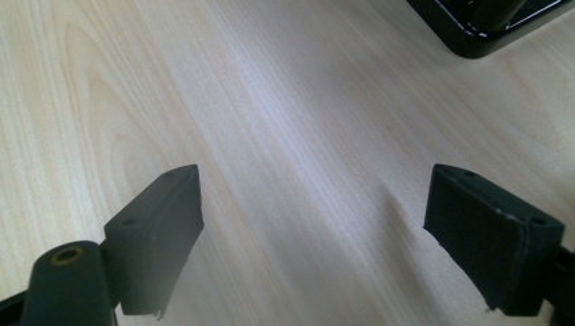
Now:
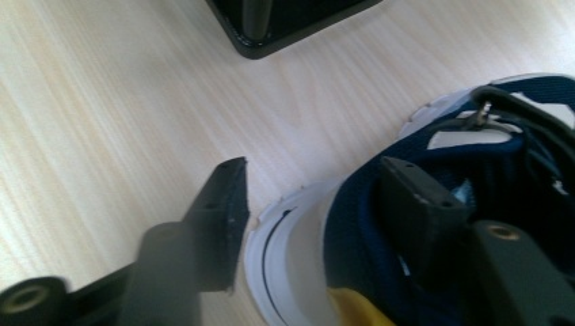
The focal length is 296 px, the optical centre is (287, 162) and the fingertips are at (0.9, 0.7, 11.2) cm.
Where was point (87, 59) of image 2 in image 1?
[269, 69]
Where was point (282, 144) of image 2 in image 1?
[534, 170]
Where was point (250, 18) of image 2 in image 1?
[490, 2]
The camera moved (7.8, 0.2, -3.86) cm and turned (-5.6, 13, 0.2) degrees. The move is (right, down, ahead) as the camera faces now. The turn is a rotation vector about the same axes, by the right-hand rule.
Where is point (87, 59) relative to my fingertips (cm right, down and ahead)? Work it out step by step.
Same point in image 1: (269, 69)
Lens distortion: small
Without the rotation = (269, 69) rotated by (5.6, -13, -0.2) degrees = (197, 31)
Shift in x = 197 - 87 = 110 px
Pixels from centre = 197 - 287 = -90 px
Depth = (focal length · move right - pixels from centre · move ahead) / shift = (296 · 7.8 - (-90) · (-3.86)) / 110 = (2308.8 - 347.4) / 110 = 1961.4 / 110 = 17.8 cm
Right of the camera = (x - centre x) · depth / focal length = (87 - 287) · 17.8 / 296 = -12.0 cm
Down from the camera = (y - centre y) · depth / focal length = (59 - 162) · 17.8 / 296 = -6.2 cm
From the fingertips = (right, down, depth) - fingertips = (-12.0, -6.2, 17.8) - (0.9, 0.7, 11.2) = (-12.9, -6.9, 6.6) cm
Would the fingertips close on that exact spot? no
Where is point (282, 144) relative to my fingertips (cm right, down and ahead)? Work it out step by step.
Same point in image 1: (534, 170)
Lens distortion: small
Without the rotation = (534, 170) rotated by (5.6, -13, -0.2) degrees = (437, 141)
Shift in x = 437 - 282 = 155 px
Pixels from centre = 437 - 287 = 150 px
Depth = (focal length · move right - pixels from centre · move ahead) / shift = (296 · 7.8 - 150 · (-3.86)) / 155 = (2308.8 - (-579)) / 155 = 2887.8 / 155 = 18.6 cm
Right of the camera = (x - centre x) · depth / focal length = (282 - 287) · 18.6 / 296 = -0.3 cm
Down from the camera = (y - centre y) · depth / focal length = (144 - 162) · 18.6 / 296 = -1.1 cm
From the fingertips = (right, down, depth) - fingertips = (-0.3, -1.1, 18.6) - (0.9, 0.7, 11.2) = (-1.2, -1.8, 7.4) cm
Would the fingertips close on that exact spot? no
